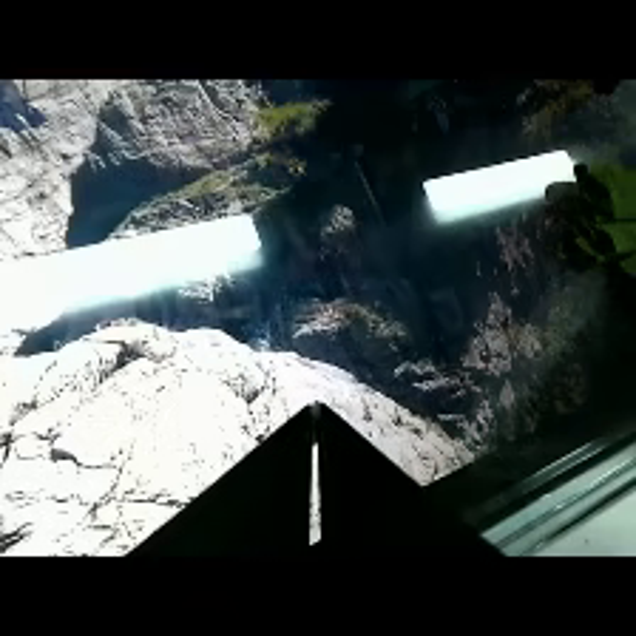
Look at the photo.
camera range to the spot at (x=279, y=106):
27.6 inches
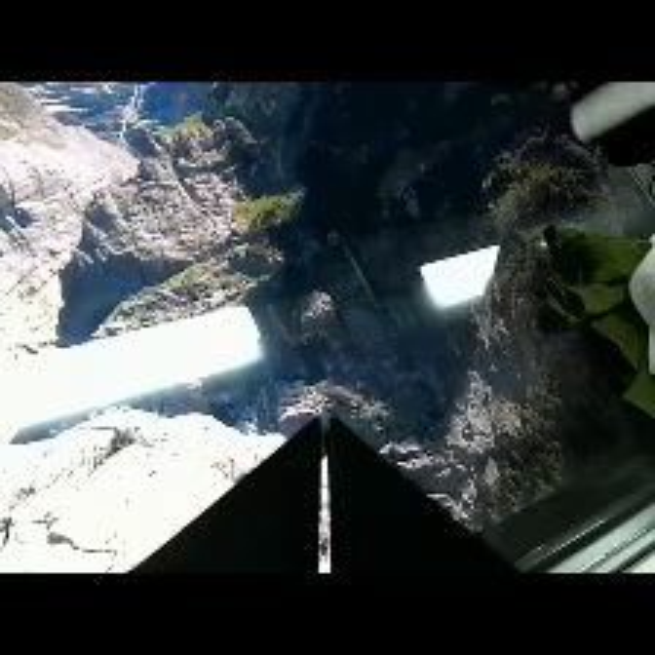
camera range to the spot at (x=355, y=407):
27.5 inches
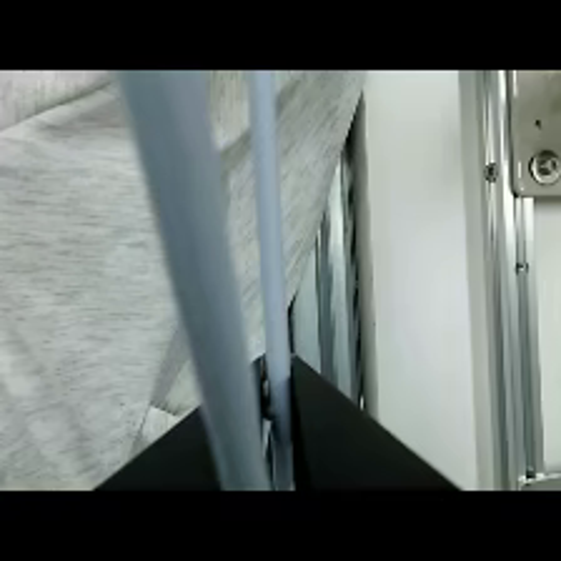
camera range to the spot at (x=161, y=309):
10.7 inches
